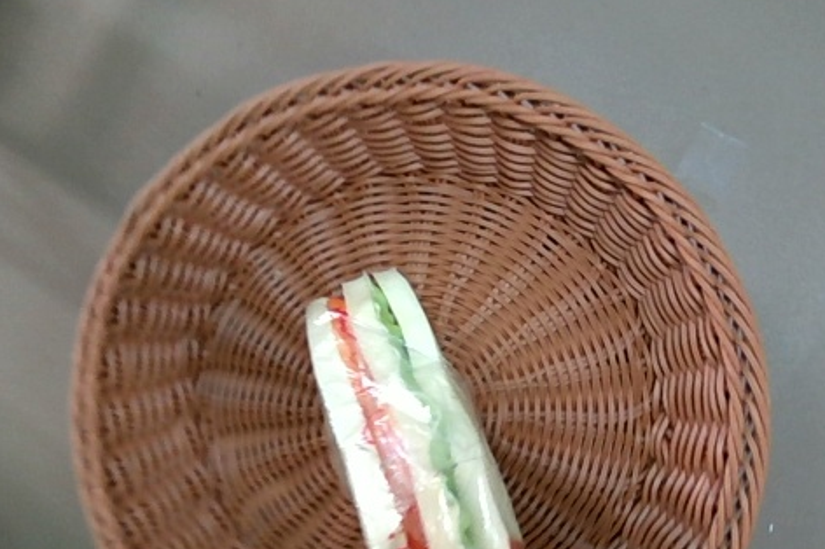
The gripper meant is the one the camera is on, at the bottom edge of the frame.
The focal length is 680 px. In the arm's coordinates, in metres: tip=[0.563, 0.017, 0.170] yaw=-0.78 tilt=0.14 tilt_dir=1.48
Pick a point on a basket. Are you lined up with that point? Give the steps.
Basket: pixel (631, 299)
Spot straight below the gripper: (446, 464)
Error right in the picture: about 0.077 m
Error up in the picture: about 0.055 m
Picture right, in the arm's axes = (cos(yaw), sin(yaw)) = (cos(-0.78), sin(-0.78)) = (0.711, -0.703)
Picture up, in the arm's axes = (-sin(yaw), cos(yaw)) = (0.703, 0.711)
Move = error right * picture right + error up * picture up = 0.077 * (0.711, -0.703) + 0.055 * (0.703, 0.711) = (0.093, -0.015) m
Goal = tip + move = (0.563, 0.017) + (0.093, -0.015) = (0.656, 0.002) m
Distance to move = sqrt(0.093^2 + (-0.015)^2) = 0.094 m
Lined up (within 0.02 m)? 0.094 >= 0.02, so no
